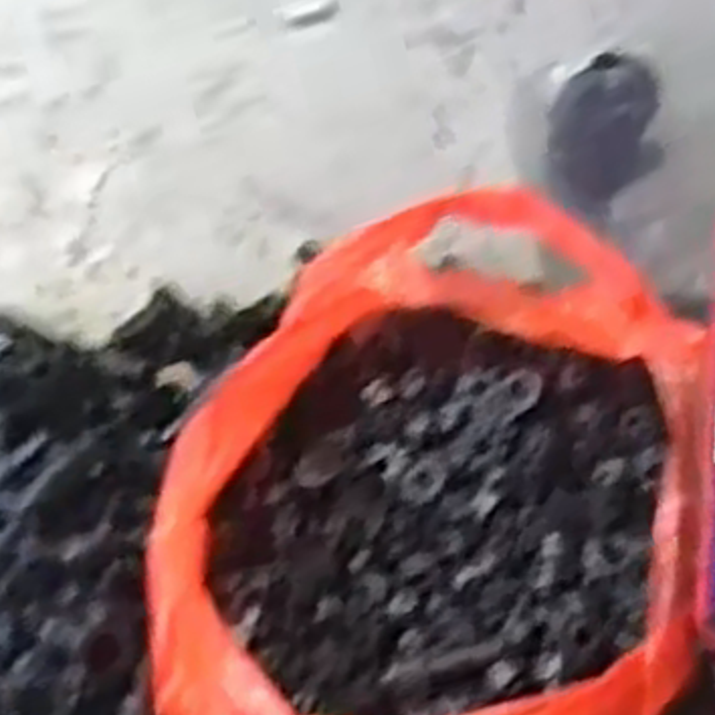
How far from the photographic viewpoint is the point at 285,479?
618 mm

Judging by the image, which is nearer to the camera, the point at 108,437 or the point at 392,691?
the point at 392,691

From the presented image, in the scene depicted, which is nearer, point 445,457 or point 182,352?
point 445,457

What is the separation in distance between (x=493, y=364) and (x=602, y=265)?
0.064 metres

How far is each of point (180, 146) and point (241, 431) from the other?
256mm

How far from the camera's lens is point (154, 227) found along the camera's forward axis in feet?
2.721

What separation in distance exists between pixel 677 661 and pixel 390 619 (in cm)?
11.7

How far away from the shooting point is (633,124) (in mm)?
690

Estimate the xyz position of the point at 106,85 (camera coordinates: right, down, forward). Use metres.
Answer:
(-0.131, -0.140, 0.792)

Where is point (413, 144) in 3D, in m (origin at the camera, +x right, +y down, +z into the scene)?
(0.031, -0.114, 0.807)

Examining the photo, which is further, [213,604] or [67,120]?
[67,120]

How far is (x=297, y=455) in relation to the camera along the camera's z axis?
2.050 ft

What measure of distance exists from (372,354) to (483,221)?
7.6 cm

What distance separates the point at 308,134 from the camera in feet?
2.658

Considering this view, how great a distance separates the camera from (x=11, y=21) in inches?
30.39

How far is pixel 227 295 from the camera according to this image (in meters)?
0.847

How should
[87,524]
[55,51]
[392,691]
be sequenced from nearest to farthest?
1. [392,691]
2. [87,524]
3. [55,51]

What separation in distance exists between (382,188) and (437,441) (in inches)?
9.57

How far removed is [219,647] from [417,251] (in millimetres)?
180

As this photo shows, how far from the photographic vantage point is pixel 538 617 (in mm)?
551

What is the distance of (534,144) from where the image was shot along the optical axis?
74.4cm

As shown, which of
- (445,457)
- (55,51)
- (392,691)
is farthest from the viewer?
(55,51)

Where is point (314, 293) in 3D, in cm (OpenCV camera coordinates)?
(-1.8, -2.5, 60.7)
